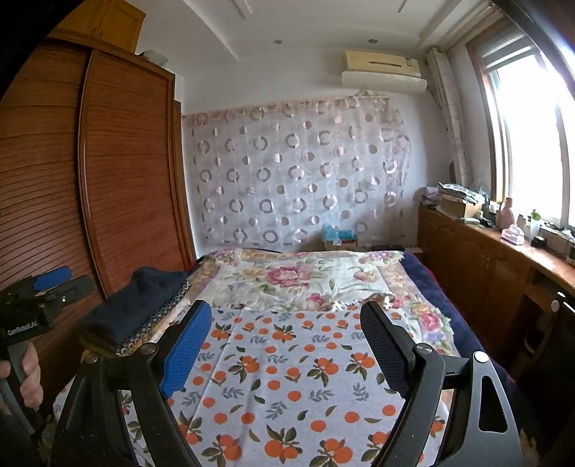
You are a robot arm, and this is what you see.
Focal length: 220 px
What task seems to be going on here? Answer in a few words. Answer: Possibly making the bed
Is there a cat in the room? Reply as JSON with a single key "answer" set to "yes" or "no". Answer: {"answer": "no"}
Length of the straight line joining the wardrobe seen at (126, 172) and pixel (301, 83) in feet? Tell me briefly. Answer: Best guess: 5.8 ft.
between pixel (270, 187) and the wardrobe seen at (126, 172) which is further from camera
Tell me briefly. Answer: I'd go with pixel (270, 187).
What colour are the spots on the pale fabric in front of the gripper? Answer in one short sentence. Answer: The spots are mostly orange.
